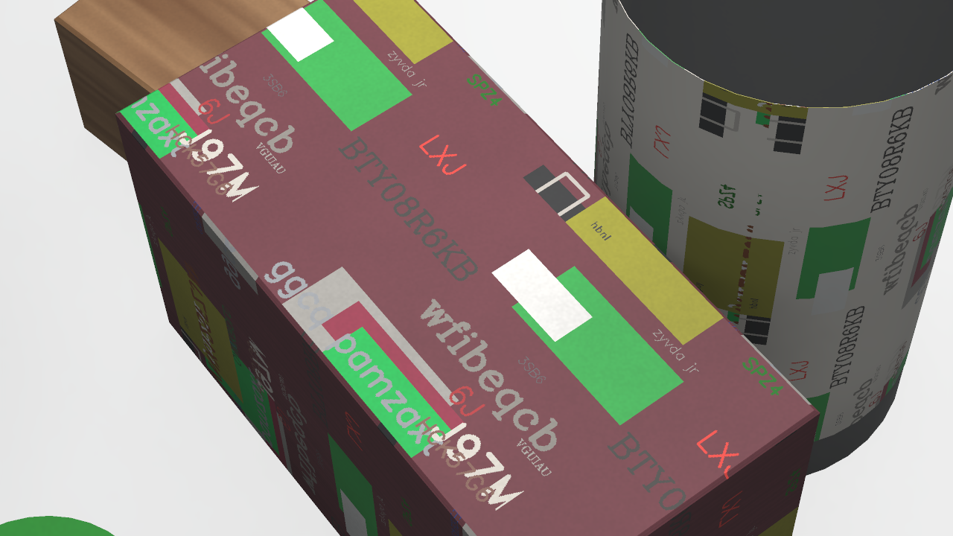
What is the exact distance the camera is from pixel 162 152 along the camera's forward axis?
0.409 metres

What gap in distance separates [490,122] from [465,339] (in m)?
0.049

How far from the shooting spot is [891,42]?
0.334m

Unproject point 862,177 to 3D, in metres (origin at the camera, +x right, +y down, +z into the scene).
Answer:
(0.066, -0.015, 0.364)

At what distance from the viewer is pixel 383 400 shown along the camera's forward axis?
37.8 cm

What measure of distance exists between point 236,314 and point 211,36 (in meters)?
0.080

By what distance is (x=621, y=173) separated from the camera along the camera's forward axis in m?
0.394

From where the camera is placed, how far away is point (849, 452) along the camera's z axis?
45.6cm

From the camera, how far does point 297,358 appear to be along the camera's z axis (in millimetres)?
398

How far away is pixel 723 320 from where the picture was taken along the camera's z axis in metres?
0.386

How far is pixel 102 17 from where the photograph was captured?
1.560ft

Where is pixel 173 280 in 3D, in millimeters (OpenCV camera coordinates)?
(-64, 3, 451)

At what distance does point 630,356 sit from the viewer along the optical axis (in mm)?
382

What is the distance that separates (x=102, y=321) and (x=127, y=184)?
38mm

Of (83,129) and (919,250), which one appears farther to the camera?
(83,129)

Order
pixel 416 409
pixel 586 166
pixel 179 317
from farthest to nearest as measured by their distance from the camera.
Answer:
pixel 586 166 → pixel 179 317 → pixel 416 409

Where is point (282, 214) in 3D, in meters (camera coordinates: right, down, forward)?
(-0.036, -0.010, 0.400)

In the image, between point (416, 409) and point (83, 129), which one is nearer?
point (416, 409)

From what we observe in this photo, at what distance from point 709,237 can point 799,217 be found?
0.019m

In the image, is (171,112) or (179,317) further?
(179,317)

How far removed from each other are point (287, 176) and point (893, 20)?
127 mm

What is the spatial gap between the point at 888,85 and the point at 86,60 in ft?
0.673

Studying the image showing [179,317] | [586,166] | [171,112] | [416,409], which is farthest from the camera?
[586,166]
